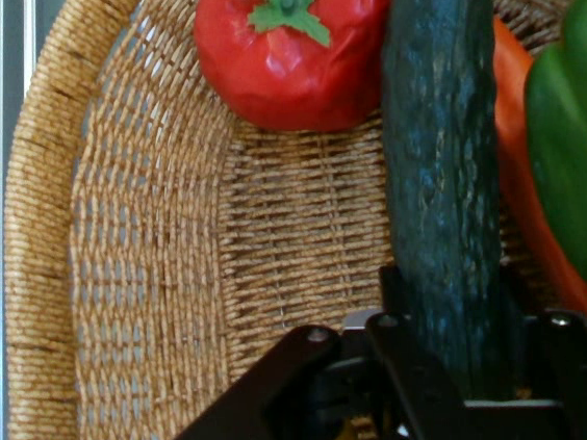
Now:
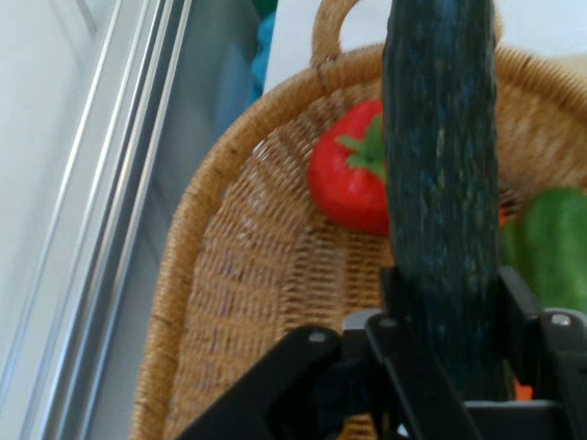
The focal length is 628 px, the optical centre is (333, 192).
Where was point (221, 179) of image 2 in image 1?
[70, 103]
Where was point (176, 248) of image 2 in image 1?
[22, 229]
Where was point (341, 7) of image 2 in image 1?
out of view
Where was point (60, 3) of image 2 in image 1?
out of view
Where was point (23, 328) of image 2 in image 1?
out of view
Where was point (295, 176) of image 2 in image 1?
[196, 73]
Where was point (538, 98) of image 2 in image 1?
out of view
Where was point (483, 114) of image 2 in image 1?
moved
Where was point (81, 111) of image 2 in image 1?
out of view
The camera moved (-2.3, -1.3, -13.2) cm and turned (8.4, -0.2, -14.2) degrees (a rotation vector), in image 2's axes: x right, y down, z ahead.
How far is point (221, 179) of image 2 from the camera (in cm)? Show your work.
In image 1: (70, 103)
Lens distortion: small
Without the rotation = (70, 103) rotated by (-8.4, 0.2, 14.2) degrees = (95, 135)
Disparity in x = 95 - 221 = -126 px
Pixels from centre = 95 - 333 = -238 px
Depth = (focal length * move right - pixels from centre * move ahead) / disparity = (628 * (-2.3) - (-238) * (-13.2)) / (-126) = (-1444.4 - 3141.6) / (-126) = -4586 / (-126) = 36.4 cm
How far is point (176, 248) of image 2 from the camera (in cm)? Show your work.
In image 1: (22, 229)
Lens distortion: small
Without the rotation = (22, 229) rotated by (-8.4, 0.2, 14.2) degrees = (11, 243)
Disparity in x = 11 - 176 = -165 px
Pixels from centre = 11 - 333 = -322 px
Depth = (focal length * move right - pixels from centre * move ahead) / disparity = (628 * (-2.3) - (-322) * (-13.2)) / (-165) = (-1444.4 - 4250.4) / (-165) = -5694.8 / (-165) = 34.5 cm
